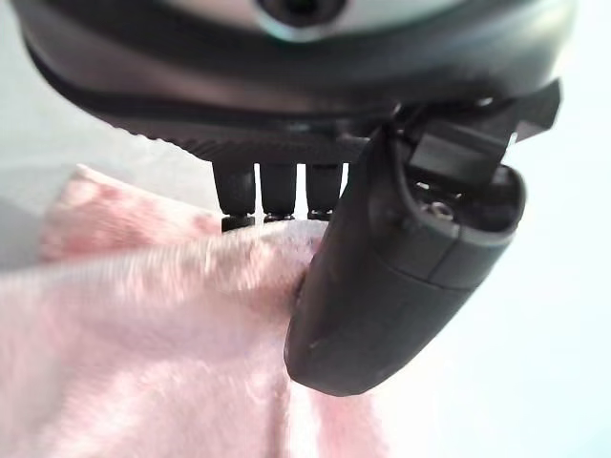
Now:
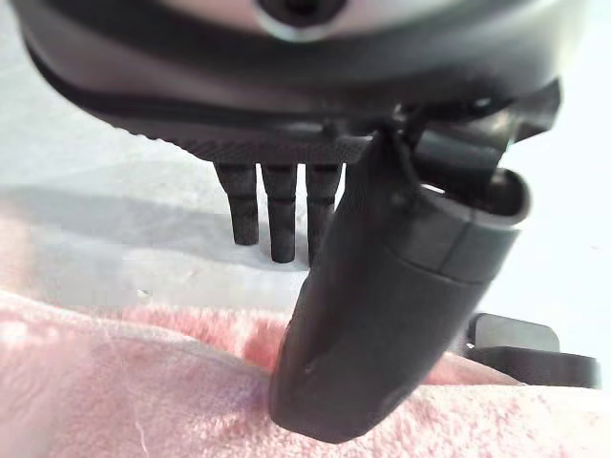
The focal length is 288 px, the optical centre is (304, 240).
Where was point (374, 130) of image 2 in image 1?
on the gripper
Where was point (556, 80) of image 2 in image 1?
on the gripper
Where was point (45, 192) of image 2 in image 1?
hidden
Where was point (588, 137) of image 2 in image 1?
out of view
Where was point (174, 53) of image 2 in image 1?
on the gripper
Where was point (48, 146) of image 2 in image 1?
hidden
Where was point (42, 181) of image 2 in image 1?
hidden
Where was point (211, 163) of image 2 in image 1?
on the gripper
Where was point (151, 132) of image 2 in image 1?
on the gripper
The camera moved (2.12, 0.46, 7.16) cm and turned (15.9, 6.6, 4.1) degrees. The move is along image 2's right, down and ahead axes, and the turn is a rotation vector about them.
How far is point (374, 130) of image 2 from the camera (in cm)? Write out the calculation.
In image 1: it moves with the camera, so can't triangulate
Depth: about 5.8 cm
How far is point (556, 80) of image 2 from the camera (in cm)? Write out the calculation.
In image 1: it moves with the camera, so can't triangulate
Depth: about 5.9 cm
